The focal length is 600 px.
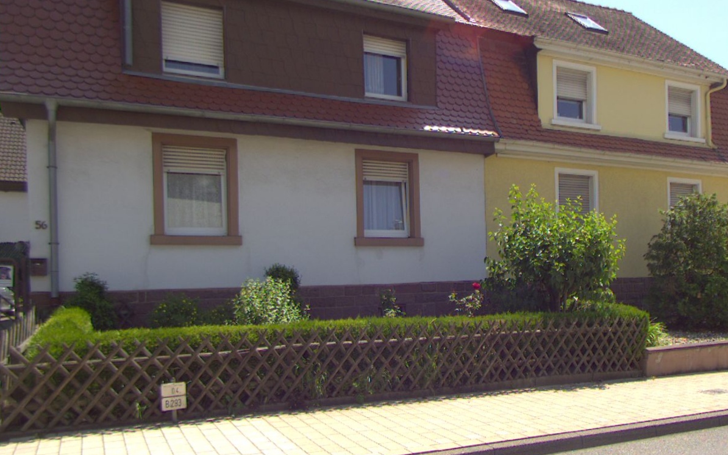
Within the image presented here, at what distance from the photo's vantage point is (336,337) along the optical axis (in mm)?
6774

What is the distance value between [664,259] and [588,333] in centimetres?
544

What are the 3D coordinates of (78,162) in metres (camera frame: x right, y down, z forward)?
(-4.47, -0.96, 10.06)

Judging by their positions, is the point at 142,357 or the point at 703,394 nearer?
the point at 142,357

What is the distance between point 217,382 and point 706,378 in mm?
6595

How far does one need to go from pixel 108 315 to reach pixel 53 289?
0.94 metres

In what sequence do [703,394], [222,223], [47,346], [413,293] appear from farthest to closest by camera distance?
[413,293]
[222,223]
[703,394]
[47,346]

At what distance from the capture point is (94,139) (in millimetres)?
10168

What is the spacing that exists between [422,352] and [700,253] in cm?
862

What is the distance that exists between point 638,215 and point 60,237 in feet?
40.7

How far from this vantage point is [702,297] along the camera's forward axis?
11.8m

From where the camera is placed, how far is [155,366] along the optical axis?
19.7ft

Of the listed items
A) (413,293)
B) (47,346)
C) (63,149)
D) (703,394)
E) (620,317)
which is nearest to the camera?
(47,346)

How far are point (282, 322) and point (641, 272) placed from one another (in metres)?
10.4

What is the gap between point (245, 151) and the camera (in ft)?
36.2

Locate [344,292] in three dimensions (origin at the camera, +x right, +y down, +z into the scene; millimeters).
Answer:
(-347, 1197, 11458)

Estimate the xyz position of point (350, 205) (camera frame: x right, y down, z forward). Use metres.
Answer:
(-0.23, -0.40, 11.65)

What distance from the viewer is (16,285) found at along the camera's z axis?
956 centimetres

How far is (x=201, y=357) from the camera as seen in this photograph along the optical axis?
6.23m

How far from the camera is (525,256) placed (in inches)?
358

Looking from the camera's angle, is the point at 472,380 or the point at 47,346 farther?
the point at 472,380

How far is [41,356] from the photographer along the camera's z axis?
571cm

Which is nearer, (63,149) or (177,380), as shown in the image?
(177,380)
